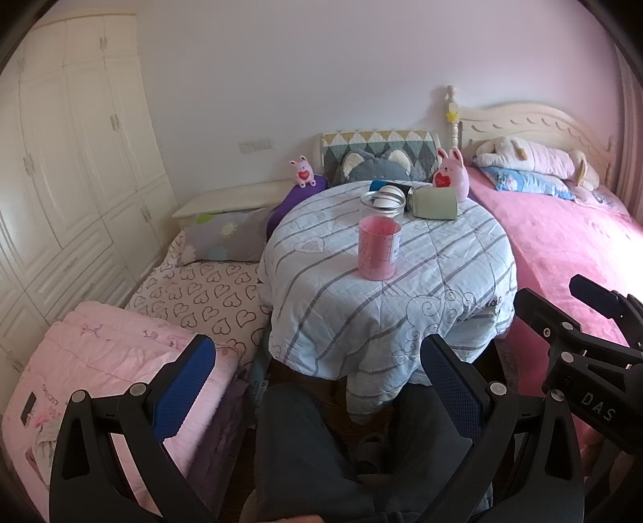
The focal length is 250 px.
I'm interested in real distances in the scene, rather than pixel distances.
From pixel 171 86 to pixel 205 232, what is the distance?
1.301 m

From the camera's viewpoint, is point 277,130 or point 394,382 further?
point 277,130

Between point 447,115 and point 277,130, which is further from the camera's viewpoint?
point 277,130

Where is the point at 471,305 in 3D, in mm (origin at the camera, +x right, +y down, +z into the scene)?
(251, 65, 343)

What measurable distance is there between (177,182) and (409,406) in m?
2.276

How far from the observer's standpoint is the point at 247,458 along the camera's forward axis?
721 mm

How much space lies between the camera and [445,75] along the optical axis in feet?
3.227

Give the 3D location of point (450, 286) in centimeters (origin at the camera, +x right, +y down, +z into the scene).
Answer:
(21.5, 3.4, 35.6)

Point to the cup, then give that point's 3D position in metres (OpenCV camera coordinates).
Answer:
(388,198), at (0.107, -0.099, 0.351)

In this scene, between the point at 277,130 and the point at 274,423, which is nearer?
the point at 274,423

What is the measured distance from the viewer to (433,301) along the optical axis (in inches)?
13.72

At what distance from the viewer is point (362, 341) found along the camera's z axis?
41.5 cm

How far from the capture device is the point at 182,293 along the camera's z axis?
1.126 meters

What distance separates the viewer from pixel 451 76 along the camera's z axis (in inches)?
38.62

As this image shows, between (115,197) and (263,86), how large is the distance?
130.6 cm

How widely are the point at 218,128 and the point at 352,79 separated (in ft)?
3.297

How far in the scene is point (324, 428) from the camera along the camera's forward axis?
0.429 meters

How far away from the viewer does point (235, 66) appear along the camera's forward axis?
119.7 cm
